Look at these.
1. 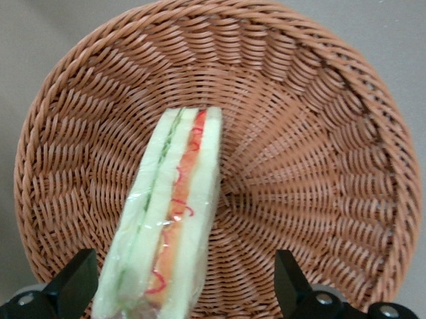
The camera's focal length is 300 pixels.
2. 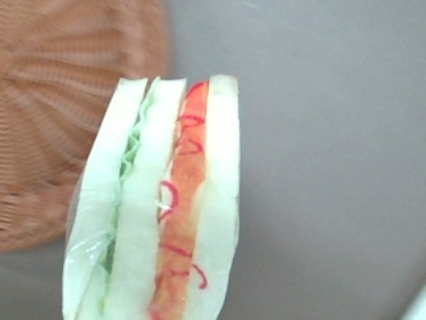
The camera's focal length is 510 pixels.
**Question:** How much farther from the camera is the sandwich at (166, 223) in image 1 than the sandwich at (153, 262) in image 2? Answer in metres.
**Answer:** 0.035 metres

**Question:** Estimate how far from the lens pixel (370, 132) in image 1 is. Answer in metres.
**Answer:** Roughly 0.203 metres

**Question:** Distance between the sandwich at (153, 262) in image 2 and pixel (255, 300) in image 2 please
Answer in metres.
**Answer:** Roughly 0.321 metres

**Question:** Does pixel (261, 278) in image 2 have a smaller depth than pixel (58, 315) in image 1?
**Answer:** Nope

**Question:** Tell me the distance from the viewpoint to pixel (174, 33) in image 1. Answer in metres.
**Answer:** Roughly 0.215 metres

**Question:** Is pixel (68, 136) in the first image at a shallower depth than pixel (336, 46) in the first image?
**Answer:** Nope

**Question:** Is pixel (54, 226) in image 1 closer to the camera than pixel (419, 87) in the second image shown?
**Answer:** Yep

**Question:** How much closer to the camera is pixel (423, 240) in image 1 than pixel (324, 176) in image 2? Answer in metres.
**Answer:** 0.173 metres

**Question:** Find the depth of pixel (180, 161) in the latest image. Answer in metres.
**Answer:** Roughly 0.167 metres

